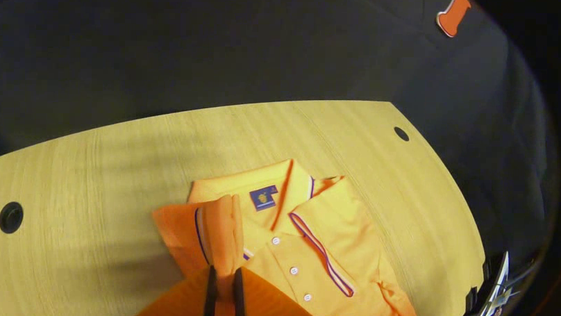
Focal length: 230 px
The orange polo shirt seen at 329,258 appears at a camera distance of twenty-five centimetres.
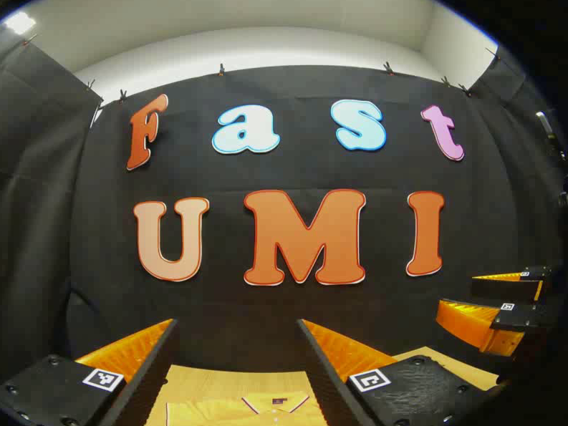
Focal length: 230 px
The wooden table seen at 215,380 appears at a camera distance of fifty-one centimetres.
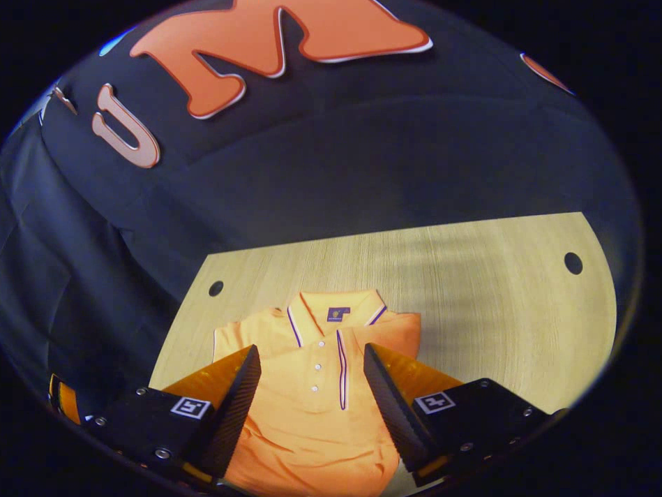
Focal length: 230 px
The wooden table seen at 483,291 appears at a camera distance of twenty-eight centimetres.
